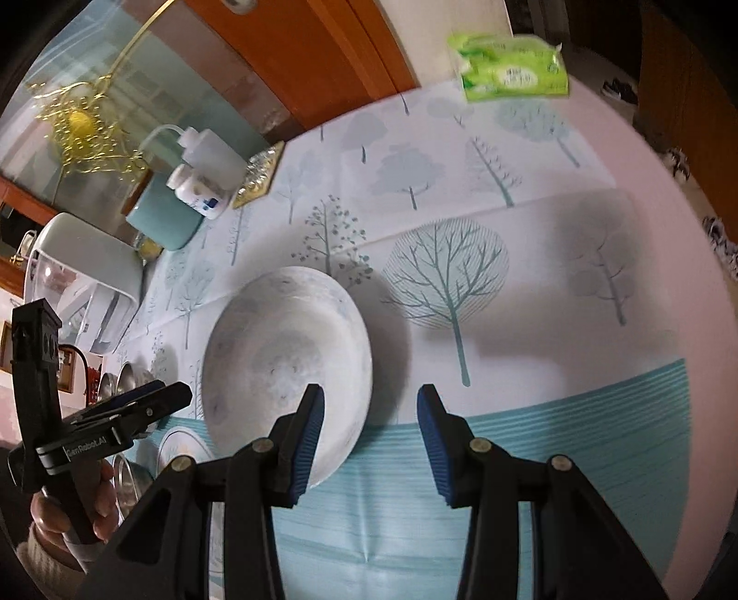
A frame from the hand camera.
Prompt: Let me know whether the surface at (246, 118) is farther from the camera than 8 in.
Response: yes

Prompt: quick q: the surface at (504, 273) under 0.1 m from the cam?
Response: no

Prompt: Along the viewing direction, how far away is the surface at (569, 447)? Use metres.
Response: around 0.127 m

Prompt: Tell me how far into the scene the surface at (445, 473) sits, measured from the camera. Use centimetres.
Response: around 7.2 cm

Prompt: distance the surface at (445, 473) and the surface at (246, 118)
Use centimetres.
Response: around 51.0 cm

